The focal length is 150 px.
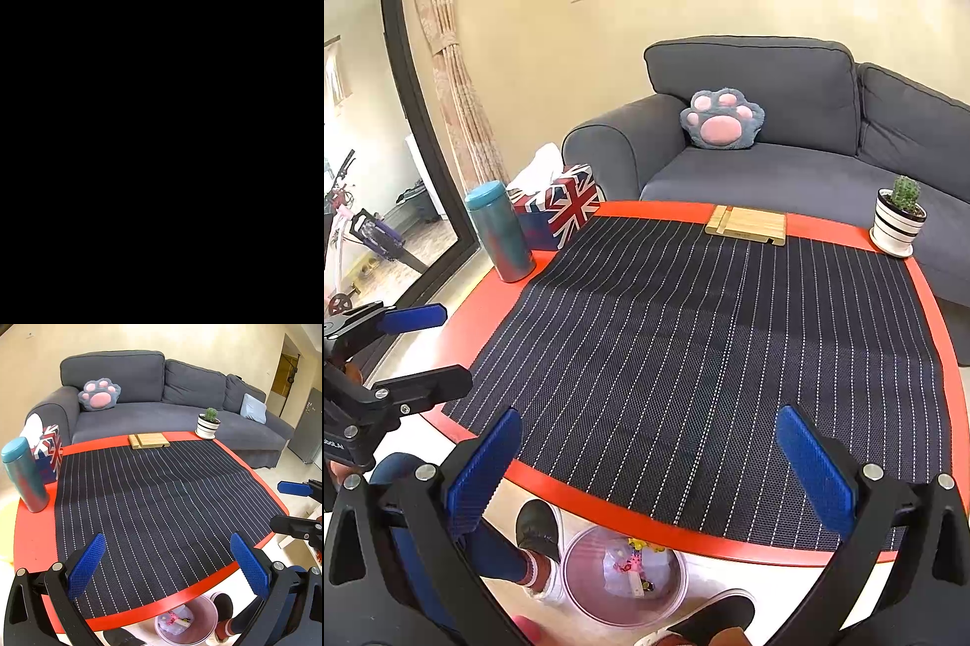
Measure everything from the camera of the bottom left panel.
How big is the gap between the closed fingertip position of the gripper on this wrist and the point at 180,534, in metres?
0.162

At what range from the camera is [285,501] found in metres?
1.149

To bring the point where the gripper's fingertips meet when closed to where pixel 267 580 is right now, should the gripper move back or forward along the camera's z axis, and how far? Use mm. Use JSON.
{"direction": "back", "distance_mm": 77}

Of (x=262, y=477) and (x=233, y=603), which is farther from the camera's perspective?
(x=262, y=477)

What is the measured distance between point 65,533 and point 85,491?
0.363ft

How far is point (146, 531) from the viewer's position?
27.5 centimetres

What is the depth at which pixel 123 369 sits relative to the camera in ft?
2.704

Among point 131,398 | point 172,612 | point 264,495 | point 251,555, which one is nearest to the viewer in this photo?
point 251,555

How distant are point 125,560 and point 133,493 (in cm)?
14.9

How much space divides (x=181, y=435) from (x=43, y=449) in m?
0.499

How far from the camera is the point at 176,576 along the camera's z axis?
217 millimetres

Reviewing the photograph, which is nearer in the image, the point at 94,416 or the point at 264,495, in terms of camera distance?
the point at 264,495

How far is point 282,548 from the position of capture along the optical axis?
2.465 feet

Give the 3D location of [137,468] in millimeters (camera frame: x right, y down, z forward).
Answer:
(-64, -44, 406)

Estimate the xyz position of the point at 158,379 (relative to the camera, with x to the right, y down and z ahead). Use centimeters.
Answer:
(-3.1, -84.2, 100.5)

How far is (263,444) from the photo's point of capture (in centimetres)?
115.2

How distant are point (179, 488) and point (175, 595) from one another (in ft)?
0.774

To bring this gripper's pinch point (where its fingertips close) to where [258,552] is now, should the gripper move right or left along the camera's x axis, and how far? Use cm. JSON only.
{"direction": "right", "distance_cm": 5.4}

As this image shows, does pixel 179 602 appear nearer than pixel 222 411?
Yes

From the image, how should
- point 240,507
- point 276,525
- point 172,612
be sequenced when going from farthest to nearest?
1. point 172,612
2. point 240,507
3. point 276,525

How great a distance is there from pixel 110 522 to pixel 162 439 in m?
0.344

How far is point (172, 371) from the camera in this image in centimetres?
98.8

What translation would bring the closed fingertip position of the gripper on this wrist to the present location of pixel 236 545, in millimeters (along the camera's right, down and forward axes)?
(48, 3, -36)

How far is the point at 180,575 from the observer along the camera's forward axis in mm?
219

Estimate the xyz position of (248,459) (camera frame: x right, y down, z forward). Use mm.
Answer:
(798, -245, 1229)

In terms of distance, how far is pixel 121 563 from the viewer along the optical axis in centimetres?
22.3

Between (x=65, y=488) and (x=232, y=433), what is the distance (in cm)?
103.5
